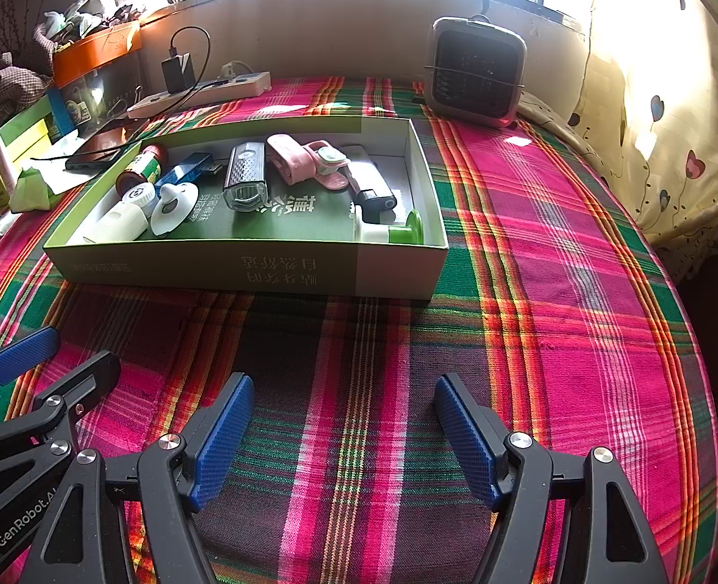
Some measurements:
(1) Distance from camera: which is greater, pixel (447, 392) or pixel (196, 295)?
Solution: pixel (196, 295)
(2) How far back from the lens is pixel (451, 226)? Spell it out.
Solution: nineteen centimetres
(3) What's the depth to pixel (293, 343)? Spell it out.
Solution: thirteen centimetres
(4) Check whether the distance from the camera to pixel (98, 143) is below 14 centimetres.
Solution: no
